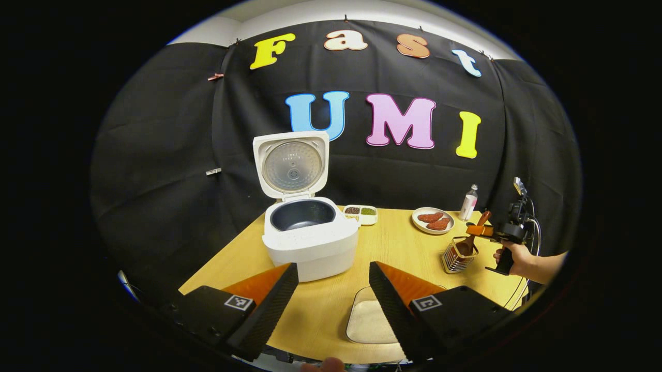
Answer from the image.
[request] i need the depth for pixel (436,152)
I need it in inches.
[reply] Approximately 28.0 in
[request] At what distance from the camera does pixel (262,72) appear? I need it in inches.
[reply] Approximately 26.4 in
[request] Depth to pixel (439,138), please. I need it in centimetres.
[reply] Approximately 67.8 cm
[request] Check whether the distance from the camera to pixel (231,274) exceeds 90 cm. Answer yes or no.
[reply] No
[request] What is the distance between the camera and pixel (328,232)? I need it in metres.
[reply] Approximately 0.363 m
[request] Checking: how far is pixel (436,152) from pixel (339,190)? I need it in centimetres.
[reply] Approximately 57.6 cm
